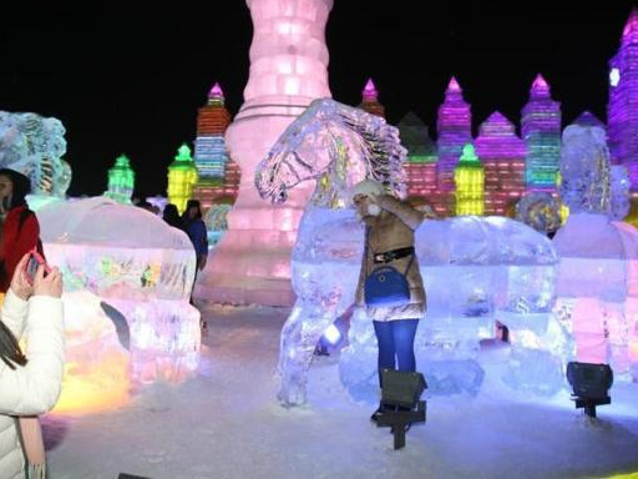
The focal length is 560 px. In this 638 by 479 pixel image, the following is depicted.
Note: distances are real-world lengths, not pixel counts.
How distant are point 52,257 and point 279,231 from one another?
5070 mm

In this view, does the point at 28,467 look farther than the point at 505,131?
No

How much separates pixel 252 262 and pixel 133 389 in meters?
4.70

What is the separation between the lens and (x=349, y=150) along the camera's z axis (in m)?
4.07

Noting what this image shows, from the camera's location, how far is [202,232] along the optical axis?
6.85 meters

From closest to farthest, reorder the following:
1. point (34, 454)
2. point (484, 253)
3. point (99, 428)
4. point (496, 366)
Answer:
point (34, 454), point (99, 428), point (484, 253), point (496, 366)

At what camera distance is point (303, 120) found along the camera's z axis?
13.2 feet

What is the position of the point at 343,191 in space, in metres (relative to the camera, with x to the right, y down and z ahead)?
(0.18, -0.35, 4.11)

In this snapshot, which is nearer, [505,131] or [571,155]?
[571,155]

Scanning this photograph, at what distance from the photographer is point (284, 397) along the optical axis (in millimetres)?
3643

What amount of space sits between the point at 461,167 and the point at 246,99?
106 ft

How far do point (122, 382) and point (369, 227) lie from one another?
215 centimetres

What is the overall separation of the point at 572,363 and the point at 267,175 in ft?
7.80

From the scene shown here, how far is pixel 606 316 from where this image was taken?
15.5 feet

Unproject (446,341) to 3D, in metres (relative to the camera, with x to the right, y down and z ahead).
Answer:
(0.92, 0.73, 4.06)

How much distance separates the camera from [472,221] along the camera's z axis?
422 centimetres

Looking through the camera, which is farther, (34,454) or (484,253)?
(484,253)

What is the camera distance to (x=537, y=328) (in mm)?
4178

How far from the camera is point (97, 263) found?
393 cm

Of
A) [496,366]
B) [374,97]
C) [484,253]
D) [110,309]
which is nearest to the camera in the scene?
[484,253]

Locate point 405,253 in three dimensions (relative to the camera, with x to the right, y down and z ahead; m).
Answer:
(0.53, 0.09, 3.47)

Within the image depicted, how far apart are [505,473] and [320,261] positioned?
1.68 metres

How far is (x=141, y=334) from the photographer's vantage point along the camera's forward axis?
4040mm
